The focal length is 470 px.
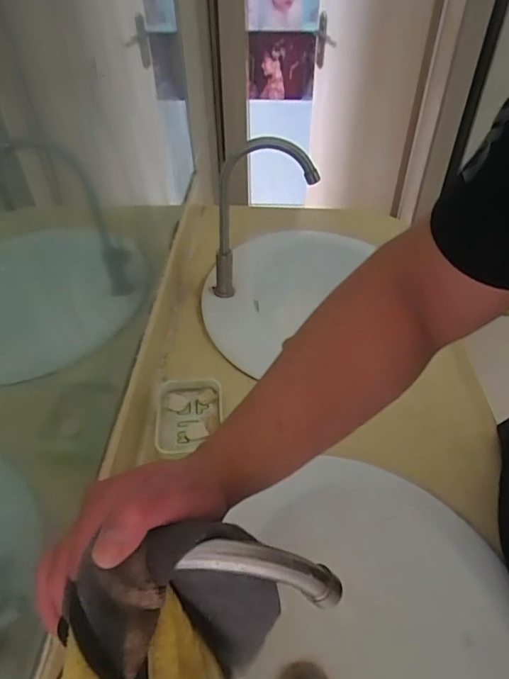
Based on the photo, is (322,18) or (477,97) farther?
(322,18)

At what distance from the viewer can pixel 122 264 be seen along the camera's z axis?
950 mm

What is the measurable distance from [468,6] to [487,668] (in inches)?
53.91

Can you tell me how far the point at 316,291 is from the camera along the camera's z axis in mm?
1031

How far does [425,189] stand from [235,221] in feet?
2.217

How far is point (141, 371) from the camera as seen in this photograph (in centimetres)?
63.0

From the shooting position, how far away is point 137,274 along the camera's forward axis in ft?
3.196

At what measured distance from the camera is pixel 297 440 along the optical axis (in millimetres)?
346

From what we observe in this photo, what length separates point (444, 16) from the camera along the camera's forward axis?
1206mm

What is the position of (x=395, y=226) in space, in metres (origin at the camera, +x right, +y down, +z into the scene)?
(0.463, -0.372, 1.532)

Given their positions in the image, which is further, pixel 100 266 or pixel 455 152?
pixel 455 152

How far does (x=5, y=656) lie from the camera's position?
1.471 ft

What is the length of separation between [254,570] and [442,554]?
0.460 m

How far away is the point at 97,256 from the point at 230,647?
760mm

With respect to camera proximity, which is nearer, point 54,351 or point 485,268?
point 485,268

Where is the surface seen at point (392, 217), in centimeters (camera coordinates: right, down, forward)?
(45.1, -39.8, 152.4)

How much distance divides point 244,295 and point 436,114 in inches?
35.94

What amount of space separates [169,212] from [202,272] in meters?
0.387

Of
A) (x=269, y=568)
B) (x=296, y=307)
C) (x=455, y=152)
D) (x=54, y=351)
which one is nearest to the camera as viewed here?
(x=269, y=568)

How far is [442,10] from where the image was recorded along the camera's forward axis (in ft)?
3.932

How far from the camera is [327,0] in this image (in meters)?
1.546

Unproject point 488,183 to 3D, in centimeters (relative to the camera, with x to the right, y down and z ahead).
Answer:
(15.7, -10.5, 31.4)

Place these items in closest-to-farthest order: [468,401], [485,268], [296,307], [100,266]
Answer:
[485,268], [468,401], [100,266], [296,307]
